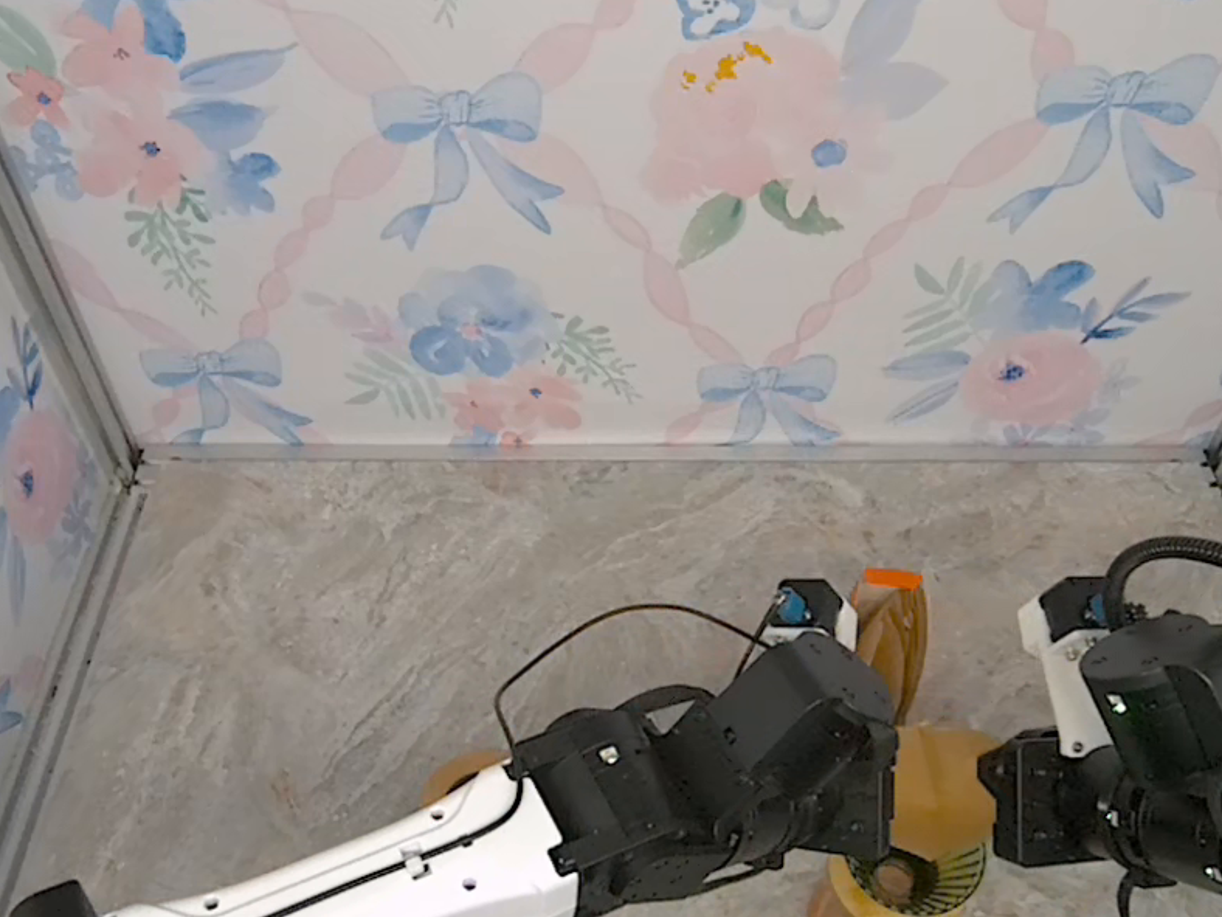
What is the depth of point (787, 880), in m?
0.942
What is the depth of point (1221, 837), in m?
0.469
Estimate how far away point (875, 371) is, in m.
1.216
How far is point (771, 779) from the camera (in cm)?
53.0
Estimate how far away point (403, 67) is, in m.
0.970
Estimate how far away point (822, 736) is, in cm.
51.7
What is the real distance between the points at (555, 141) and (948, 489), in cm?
54.5
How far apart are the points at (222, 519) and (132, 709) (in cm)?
23.5
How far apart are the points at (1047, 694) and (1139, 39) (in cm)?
56.1
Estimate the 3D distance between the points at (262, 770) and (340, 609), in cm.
18.1
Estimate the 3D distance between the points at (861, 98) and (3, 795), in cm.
97.2
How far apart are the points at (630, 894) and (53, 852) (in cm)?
65.9
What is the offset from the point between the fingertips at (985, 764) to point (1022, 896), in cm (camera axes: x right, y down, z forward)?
10.7, 14.5, 23.6
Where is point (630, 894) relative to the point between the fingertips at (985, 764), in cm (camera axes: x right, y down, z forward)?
-21.8, 2.2, -20.5
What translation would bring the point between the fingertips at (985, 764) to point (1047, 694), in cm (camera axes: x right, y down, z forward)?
17.5, -0.4, 36.4
